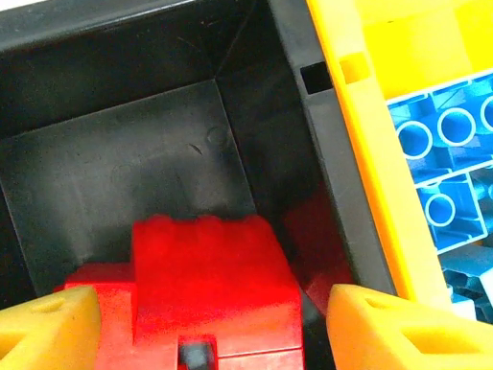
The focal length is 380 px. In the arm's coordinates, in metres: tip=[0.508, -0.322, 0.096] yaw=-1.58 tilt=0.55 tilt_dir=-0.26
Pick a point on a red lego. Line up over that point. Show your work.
Red lego: pixel (212, 271)
Spot straight below the gripper: (197, 274)
Error right in the image ≈ 0.005 m
Error up in the image ≈ 0.000 m
Image right, in the arm's axes = (cos(yaw), sin(yaw)) = (cos(-1.58), sin(-1.58)) = (-0.009, -1.000)
Image up, in the arm's axes = (-sin(yaw), cos(yaw)) = (1.000, -0.009)
Move = error right × image right + error up × image up = 0.005 × (-0.009, -1.000) + 0.000 × (1.000, -0.009) = (0.000, -0.005) m
Target = tip + move = (0.508, -0.322) + (0.000, -0.005) = (0.508, -0.327) m
Distance to move = √(0.000² + (-0.005)²) = 0.005 m
Already lined up (within 0.02 m)? 0.005 < 0.02, so yes
